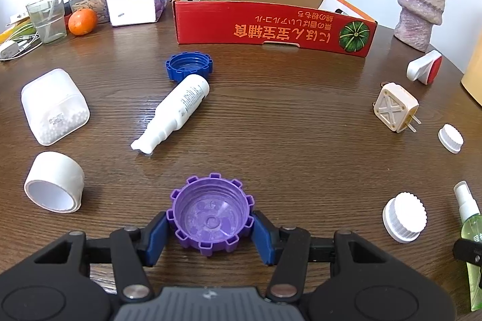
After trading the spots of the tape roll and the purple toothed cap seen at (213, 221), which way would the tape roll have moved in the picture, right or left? Right.
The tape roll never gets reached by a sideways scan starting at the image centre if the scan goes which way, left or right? Right.
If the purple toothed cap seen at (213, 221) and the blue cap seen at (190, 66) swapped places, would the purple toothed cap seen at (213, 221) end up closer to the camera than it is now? No.
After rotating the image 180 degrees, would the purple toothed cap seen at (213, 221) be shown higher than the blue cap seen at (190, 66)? Yes.
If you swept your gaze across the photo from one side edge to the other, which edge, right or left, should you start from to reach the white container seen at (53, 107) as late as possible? Right.
